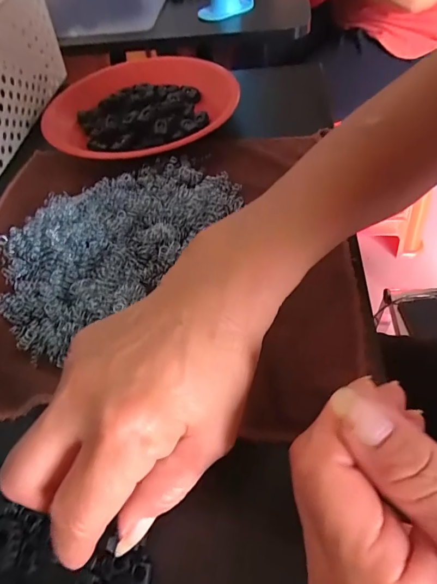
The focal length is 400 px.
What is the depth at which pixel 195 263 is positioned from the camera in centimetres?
18.5

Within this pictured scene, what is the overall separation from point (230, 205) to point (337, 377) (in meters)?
0.155

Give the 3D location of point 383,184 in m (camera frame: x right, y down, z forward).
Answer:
(0.093, -0.061, 0.223)

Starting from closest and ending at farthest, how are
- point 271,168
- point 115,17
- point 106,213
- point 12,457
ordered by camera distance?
1. point 12,457
2. point 106,213
3. point 271,168
4. point 115,17

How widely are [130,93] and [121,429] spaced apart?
0.400 metres

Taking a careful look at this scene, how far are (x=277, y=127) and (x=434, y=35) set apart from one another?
1.500 ft

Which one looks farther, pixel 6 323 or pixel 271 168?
pixel 271 168

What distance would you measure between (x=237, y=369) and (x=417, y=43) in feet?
2.826

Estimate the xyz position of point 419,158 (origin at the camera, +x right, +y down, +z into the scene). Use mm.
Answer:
(119, -79, 235)

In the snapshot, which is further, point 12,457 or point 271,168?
point 271,168

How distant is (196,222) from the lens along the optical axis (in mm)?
299

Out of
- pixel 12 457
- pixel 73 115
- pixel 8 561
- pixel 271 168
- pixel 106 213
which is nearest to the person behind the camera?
pixel 12 457

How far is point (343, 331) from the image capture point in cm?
25.1

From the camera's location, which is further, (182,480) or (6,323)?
(6,323)

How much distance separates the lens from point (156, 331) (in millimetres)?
162

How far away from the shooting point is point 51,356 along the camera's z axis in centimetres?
25.2

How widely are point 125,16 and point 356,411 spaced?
0.635 metres

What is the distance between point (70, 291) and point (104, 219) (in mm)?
66

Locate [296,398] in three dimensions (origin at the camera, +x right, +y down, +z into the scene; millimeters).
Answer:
(45, 61, 227)

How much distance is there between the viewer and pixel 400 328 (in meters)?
0.741

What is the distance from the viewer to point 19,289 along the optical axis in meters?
0.283

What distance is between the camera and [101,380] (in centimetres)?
14.7

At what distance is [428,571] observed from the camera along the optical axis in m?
0.113
